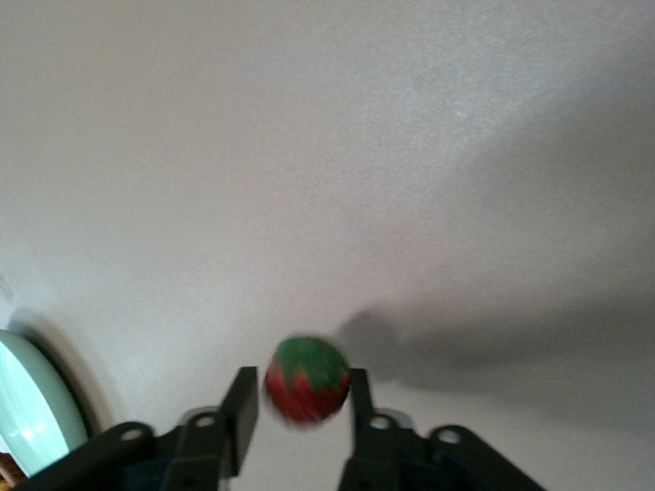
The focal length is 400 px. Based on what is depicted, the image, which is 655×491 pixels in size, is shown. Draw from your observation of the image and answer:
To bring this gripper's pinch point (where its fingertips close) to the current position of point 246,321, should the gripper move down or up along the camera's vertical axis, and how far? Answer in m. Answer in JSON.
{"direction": "up", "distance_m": 0.020}

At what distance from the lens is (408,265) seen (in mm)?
154

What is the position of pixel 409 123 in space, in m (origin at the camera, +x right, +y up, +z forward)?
(0.028, 0.044, 0.139)

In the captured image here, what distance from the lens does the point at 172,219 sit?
22.2 cm

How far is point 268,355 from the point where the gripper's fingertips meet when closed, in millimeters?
53

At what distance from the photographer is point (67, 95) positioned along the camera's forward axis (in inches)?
9.53

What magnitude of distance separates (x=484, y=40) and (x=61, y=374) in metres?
0.434

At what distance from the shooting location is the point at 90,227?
0.888ft

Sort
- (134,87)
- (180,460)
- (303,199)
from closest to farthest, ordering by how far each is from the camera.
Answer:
(180,460) → (303,199) → (134,87)

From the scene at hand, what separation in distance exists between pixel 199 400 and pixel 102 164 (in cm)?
16.3

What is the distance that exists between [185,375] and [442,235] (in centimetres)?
20.0

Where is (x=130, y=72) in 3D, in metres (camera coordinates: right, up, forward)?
(-0.105, 0.092, 0.206)

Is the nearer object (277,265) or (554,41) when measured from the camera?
(554,41)

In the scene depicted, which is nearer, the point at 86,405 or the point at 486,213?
the point at 486,213

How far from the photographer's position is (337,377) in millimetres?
135

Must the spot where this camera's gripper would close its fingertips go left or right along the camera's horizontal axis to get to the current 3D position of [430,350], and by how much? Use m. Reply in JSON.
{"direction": "right", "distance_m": 0.051}

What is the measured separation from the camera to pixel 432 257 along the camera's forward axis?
14.9 cm

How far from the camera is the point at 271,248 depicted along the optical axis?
0.189 metres

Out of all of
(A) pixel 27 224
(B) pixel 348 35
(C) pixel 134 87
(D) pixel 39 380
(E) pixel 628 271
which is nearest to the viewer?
(E) pixel 628 271

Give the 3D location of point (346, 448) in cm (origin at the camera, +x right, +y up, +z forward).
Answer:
(0.8, -10.2, 20.0)

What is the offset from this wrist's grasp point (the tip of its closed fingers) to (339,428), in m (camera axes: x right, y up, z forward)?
(0.015, -0.031, 0.035)

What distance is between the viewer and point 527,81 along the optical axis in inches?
4.63

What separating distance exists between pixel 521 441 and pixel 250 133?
0.168 meters

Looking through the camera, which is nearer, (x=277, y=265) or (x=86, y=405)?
(x=277, y=265)

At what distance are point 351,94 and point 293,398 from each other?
4.36 inches

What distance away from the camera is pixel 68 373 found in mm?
364

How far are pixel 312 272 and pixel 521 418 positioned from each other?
0.332ft
